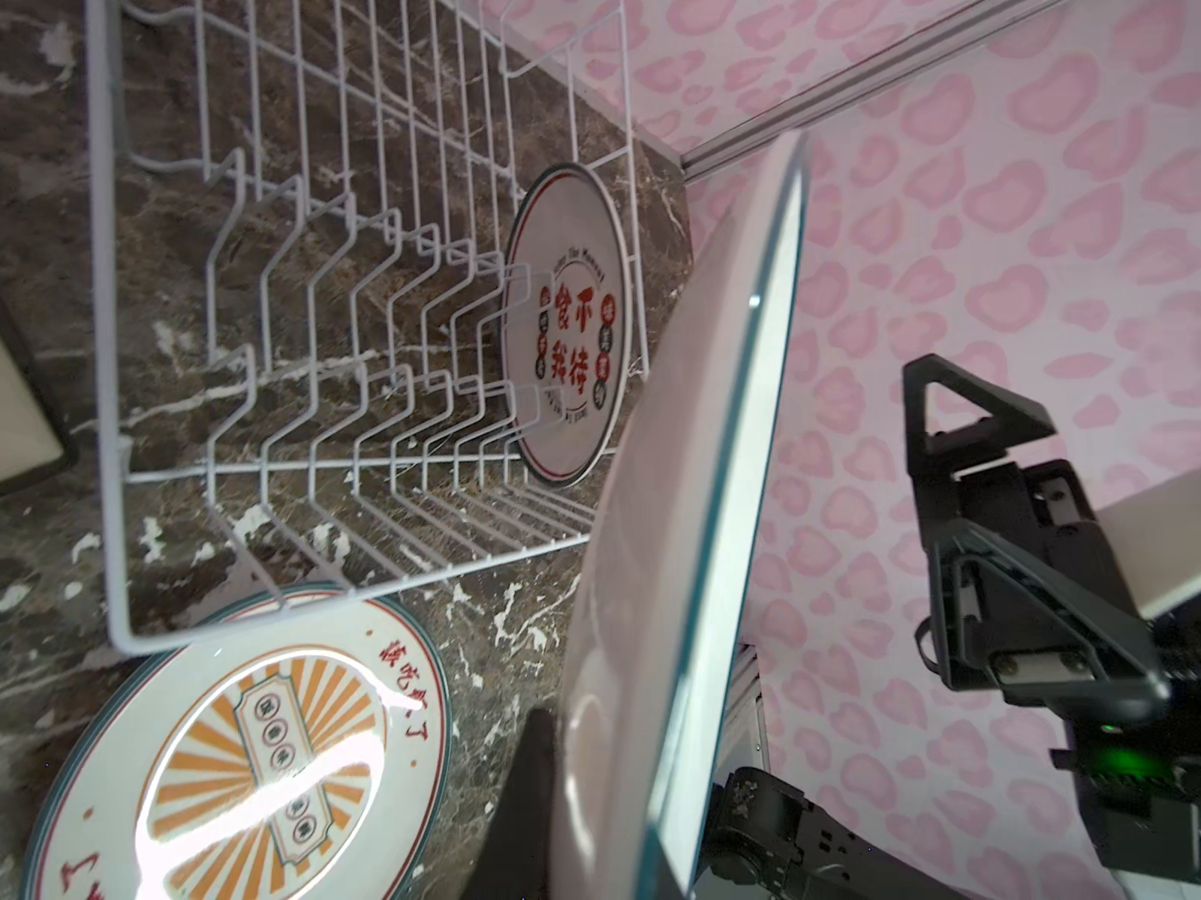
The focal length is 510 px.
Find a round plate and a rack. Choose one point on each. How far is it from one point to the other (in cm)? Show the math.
Round plate: pixel (253, 776), depth ≈ 26.5 cm
Rack: pixel (358, 154), depth ≈ 35.5 cm
Gap in the image plane ≈ 35.6 cm
Depth gap = 35.5 - 26.5 = 9.0 cm
Distance = sqrt(gap in the image plane^2 + depth gap^2) = sqrt(35.6^2 + 9.0^2) = 36.7 cm
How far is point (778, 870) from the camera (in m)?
0.449
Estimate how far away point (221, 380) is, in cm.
28.1
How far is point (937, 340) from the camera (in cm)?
64.6
